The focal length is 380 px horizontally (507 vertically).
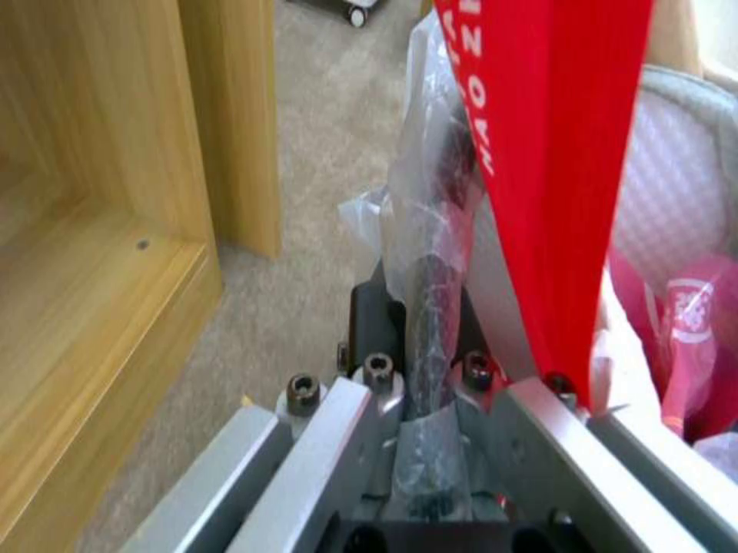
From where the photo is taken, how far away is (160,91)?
359 millimetres

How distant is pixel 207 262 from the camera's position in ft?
1.530

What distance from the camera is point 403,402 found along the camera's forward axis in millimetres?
101

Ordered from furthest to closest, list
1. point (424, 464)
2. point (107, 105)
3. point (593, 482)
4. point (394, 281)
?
point (107, 105)
point (394, 281)
point (424, 464)
point (593, 482)

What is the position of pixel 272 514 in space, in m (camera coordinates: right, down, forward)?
(-0.016, 0.030, 0.064)

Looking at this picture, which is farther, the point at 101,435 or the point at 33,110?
the point at 33,110

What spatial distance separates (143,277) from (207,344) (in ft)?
0.328

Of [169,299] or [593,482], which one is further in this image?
[169,299]

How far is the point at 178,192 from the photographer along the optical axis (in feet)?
1.376

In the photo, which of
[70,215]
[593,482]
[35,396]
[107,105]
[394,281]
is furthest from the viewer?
[70,215]

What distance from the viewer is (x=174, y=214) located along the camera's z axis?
0.439 m

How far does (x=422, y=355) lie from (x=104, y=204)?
50.6 centimetres

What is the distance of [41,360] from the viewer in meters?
0.348

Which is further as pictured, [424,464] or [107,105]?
[107,105]

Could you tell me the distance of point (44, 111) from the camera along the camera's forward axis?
416 mm

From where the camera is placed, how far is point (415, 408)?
0.101m

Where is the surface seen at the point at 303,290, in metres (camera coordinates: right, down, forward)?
(-0.094, 0.012, 0.546)

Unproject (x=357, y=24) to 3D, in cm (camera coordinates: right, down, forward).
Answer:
(-3.3, -58.5, 114.1)

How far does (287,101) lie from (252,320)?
0.477 metres

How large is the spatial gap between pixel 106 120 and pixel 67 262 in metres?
0.127

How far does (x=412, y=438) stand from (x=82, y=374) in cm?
37.6

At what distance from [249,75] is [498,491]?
16.89 inches

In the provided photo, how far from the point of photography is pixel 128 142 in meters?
0.403
